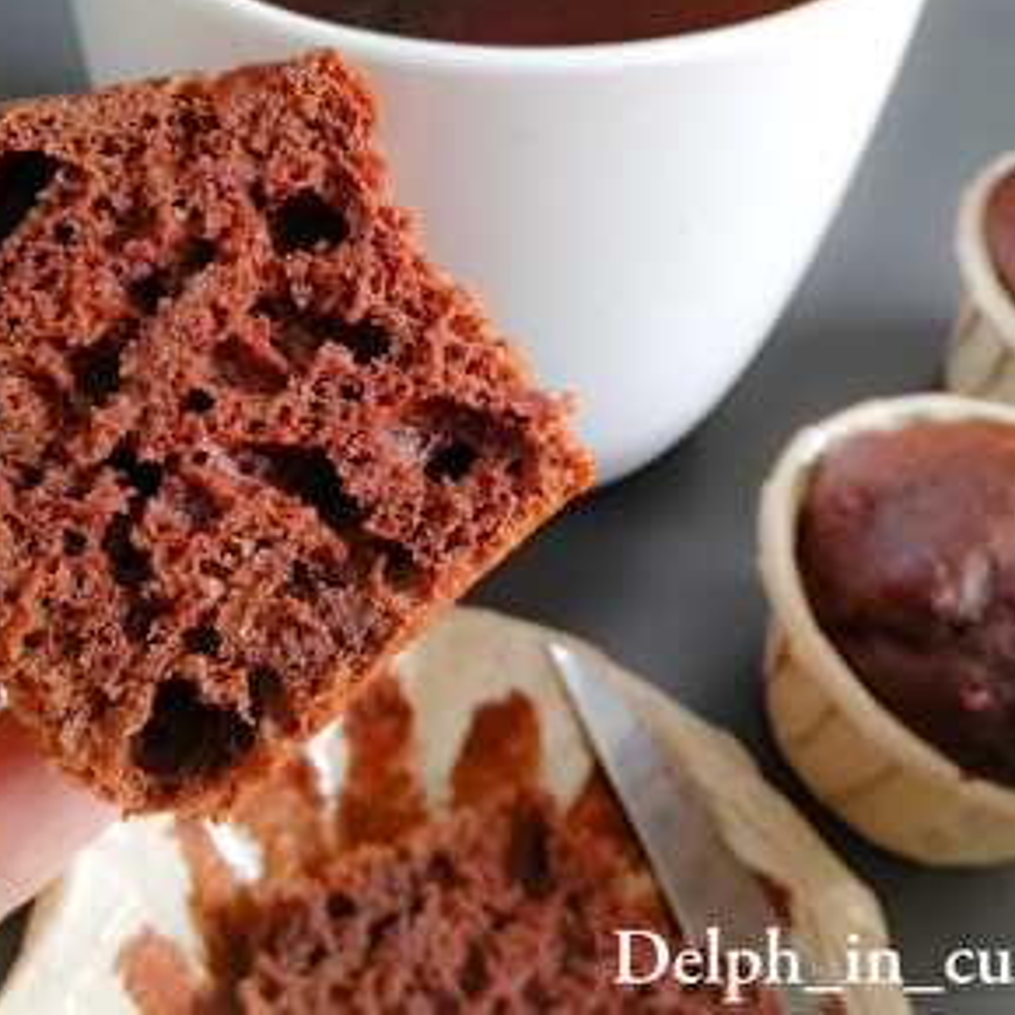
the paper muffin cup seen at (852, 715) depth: 22.9cm
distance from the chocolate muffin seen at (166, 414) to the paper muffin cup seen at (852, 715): 9.2cm
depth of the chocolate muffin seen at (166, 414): 17.0cm
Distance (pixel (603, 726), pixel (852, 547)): 3.3cm
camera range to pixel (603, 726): 23.7cm
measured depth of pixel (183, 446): 17.1cm
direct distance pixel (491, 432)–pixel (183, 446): 2.4cm
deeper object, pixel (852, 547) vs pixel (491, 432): pixel (852, 547)
